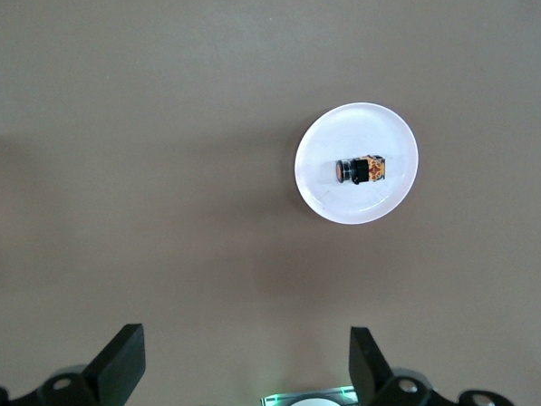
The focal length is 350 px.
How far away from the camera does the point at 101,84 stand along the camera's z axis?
498 mm

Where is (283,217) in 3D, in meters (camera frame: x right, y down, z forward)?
(0.021, 0.024, 0.568)

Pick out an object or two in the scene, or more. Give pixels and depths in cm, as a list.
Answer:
- orange switch (360, 169): 51.2 cm

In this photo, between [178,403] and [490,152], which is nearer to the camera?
[490,152]

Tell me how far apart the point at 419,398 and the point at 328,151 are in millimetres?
453

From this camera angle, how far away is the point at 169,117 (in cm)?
51.4

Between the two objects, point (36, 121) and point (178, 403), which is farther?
point (178, 403)

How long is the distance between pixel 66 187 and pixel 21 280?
19.8 cm

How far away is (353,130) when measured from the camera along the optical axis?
519 millimetres

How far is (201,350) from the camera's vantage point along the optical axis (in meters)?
0.649

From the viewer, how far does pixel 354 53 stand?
1.607 ft

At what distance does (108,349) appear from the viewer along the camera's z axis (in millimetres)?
126

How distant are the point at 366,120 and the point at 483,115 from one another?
0.178 meters

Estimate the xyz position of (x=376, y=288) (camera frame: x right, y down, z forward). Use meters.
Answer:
(0.187, 0.151, 0.613)

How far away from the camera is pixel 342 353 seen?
0.657 meters

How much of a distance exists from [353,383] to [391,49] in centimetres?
47.4

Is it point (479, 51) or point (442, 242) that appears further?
point (442, 242)

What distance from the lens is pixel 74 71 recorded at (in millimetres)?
492
